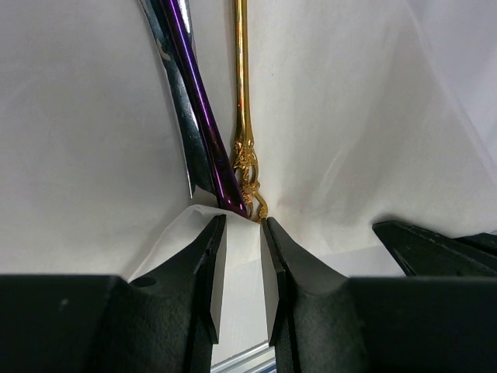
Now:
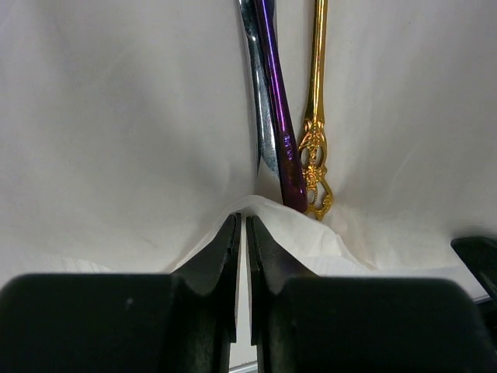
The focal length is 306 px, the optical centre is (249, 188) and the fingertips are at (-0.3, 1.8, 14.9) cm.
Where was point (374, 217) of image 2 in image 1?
[307, 216]
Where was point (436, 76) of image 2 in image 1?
[352, 92]
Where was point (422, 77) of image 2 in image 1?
[340, 93]
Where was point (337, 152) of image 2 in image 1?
[267, 168]
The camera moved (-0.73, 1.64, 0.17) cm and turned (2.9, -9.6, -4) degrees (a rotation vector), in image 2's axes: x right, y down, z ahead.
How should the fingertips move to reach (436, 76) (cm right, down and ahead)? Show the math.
In image 1: (352, 92)
Lens distortion: small
Without the rotation = (352, 92) rotated by (-2.9, 9.6, 4) degrees = (418, 112)
Disparity in y = 112 − 76 = 36 px
Pixels from centre = 112 − 188 = -76 px
Depth = (focal length × move down − pixels from centre × move ahead) / disparity = (306 × 1.64 − (-76) × 0.17) / 36 = (501.84 − (-12.92)) / 36 = 514.76 / 36 = 14.3 cm
Right of the camera ≈ 8.9 cm
Down from the camera ≈ -5.3 cm
From the fingertips = (right, down, depth) − fingertips = (8.9, -5.3, 14.3) − (-0.3, 1.8, 14.9) = (9.2, -7.1, -0.6) cm
Between the fingers? no
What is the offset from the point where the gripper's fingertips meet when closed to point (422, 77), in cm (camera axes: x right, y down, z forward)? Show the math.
In image 1: (340, 93)
Lens distortion: small
Without the rotation = (340, 93) rotated by (-2.9, 9.6, 4) degrees = (404, 113)
Disparity in y = 113 − 77 = 36 px
Pixels from centre = 113 − 188 = -75 px
Depth = (focal length × move down − pixels from centre × move ahead) / disparity = (306 × 1.64 − (-75) × 0.17) / 36 = (501.84 − (-12.75)) / 36 = 514.59 / 36 = 14.3 cm
Right of the camera ≈ 8.2 cm
Down from the camera ≈ -5.3 cm
From the fingertips = (right, down, depth) − fingertips = (8.2, -5.3, 14.3) − (-0.3, 1.8, 14.9) = (8.5, -7.1, -0.6) cm
Between the fingers? no
